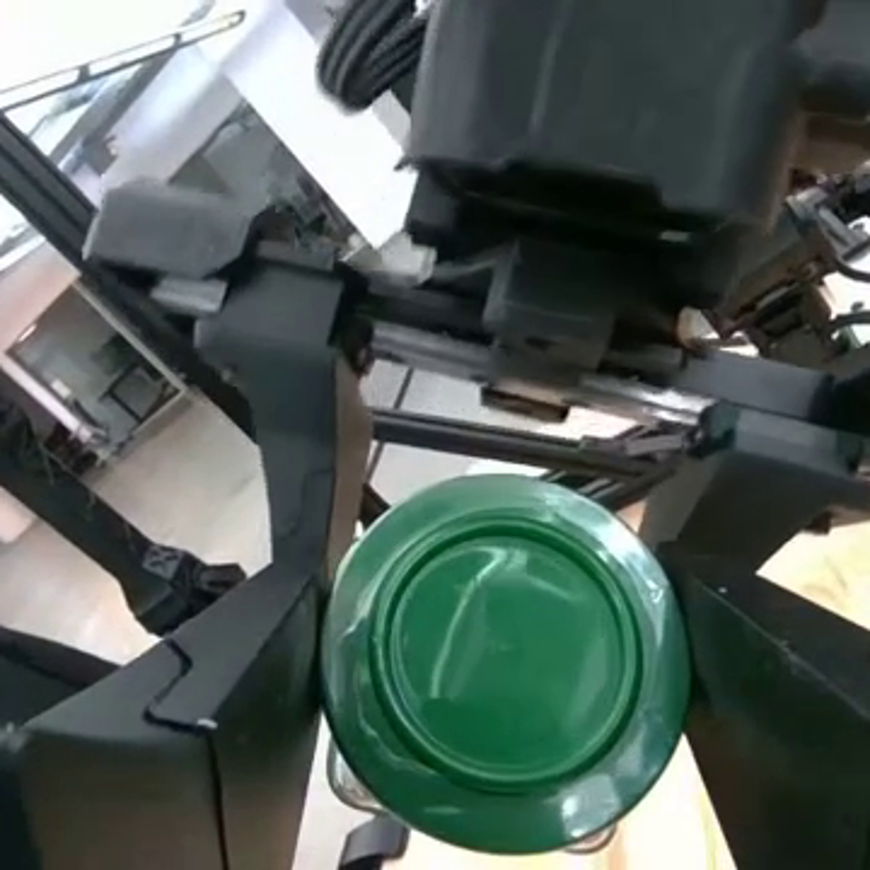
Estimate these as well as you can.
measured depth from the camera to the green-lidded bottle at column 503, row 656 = 9.0 cm
